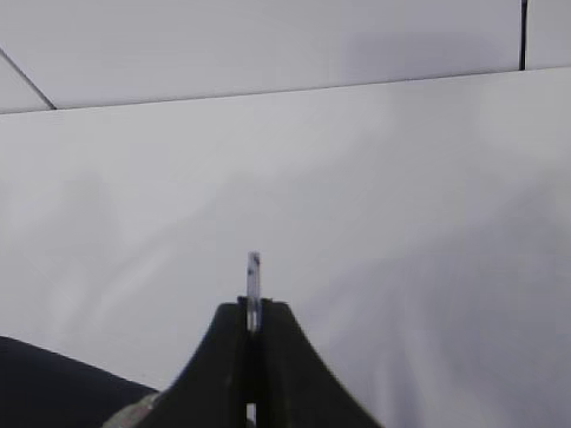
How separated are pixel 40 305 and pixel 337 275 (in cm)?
21.8

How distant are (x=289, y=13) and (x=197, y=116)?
0.12 meters

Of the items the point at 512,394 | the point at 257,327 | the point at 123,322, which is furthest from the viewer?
the point at 123,322

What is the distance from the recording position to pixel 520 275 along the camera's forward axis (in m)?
0.32

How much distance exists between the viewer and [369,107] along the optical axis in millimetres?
407

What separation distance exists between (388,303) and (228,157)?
0.17 m

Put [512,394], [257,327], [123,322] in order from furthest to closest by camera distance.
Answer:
1. [123,322]
2. [512,394]
3. [257,327]

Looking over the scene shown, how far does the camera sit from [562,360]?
29.2 centimetres

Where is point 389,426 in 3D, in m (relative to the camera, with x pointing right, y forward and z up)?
(0.053, 0.301, -0.109)

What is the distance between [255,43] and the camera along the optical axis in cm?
40.9

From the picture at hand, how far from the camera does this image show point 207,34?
16.16 inches

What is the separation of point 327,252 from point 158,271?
0.387 feet

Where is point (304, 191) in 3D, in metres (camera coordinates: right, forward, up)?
(0.013, 0.388, 0.015)

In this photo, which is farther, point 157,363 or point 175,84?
point 175,84

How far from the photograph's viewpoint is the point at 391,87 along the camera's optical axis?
0.41 metres

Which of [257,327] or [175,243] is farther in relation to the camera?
[175,243]

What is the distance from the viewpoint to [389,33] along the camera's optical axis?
0.38 meters

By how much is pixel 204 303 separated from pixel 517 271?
185mm

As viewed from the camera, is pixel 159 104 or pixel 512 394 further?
pixel 159 104

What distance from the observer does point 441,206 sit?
35.3 cm

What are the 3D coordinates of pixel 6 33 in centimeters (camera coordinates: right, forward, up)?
(-22.0, 45.1, 14.3)

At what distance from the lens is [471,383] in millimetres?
300

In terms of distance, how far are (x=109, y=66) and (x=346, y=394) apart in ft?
1.41
